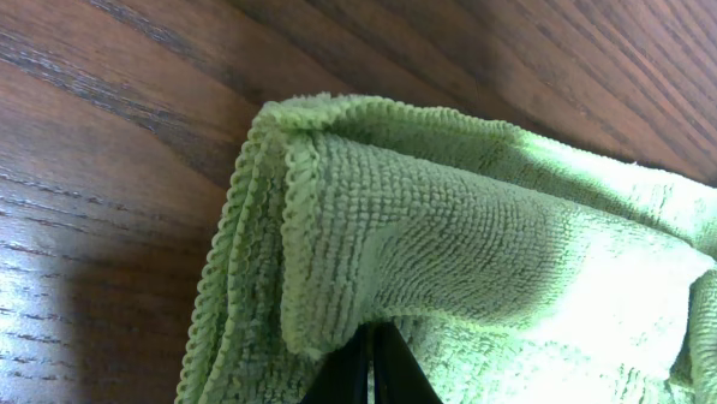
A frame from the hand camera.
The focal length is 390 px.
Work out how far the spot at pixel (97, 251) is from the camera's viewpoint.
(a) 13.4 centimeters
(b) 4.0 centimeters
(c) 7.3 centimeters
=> c
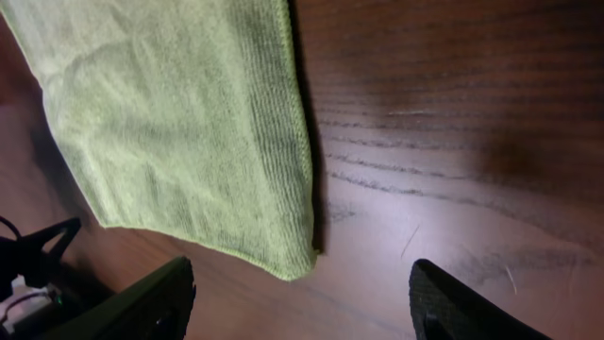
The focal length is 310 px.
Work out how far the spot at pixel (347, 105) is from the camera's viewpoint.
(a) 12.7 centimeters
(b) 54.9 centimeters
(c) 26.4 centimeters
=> a
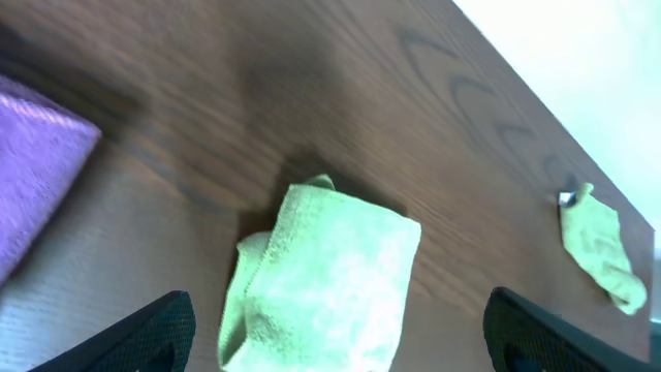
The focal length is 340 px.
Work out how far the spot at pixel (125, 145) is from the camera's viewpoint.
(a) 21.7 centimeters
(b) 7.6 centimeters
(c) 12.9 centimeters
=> a
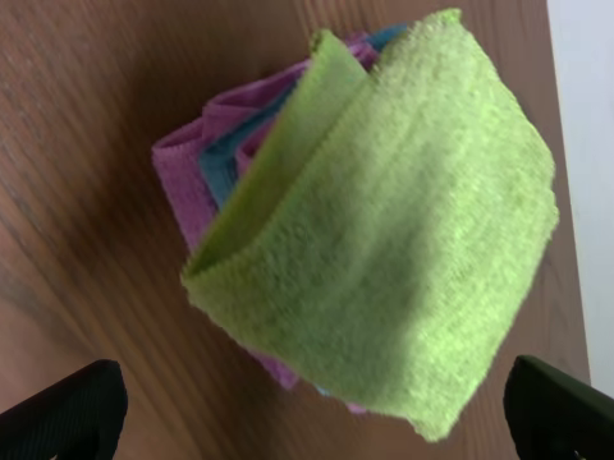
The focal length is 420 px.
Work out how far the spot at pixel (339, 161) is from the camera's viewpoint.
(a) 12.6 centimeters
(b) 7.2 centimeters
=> a
